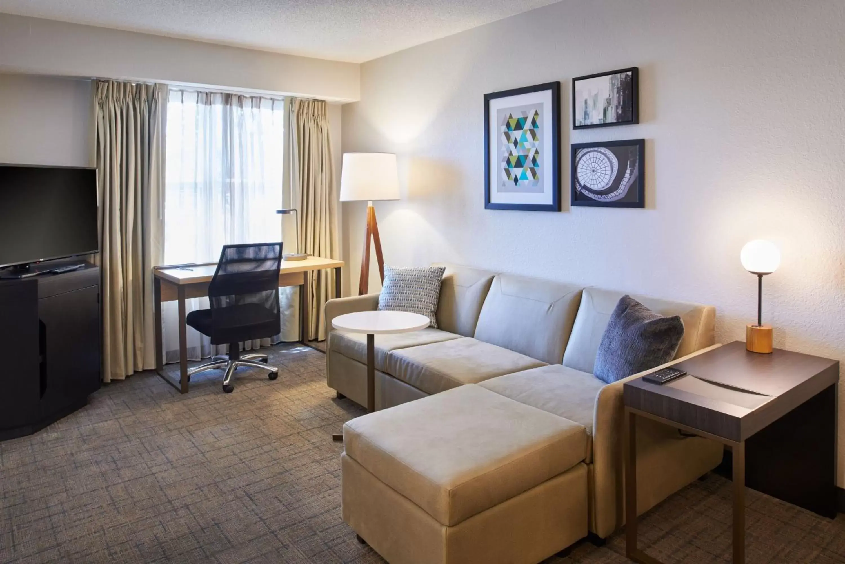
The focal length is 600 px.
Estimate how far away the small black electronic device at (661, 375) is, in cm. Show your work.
Opposite edges: (641, 377), (686, 373)
Real size: about 17.0 cm
Size in pixels = sqrt((686 - 641)^2 + (377 - 373)^2) = 45 px
Depth = focal length * real size / size in pixels = 600 * 17.0 / 45 = 226.7 cm
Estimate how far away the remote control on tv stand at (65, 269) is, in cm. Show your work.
Opposite edges: (50, 272), (85, 266)
Real size: about 22.2 cm
Size in pixels = sqrt((85 - 50)^2 + (272 - 266)^2) = 36 px
Depth = focal length * real size / size in pixels = 600 * 22.2 / 36 = 370.0 cm
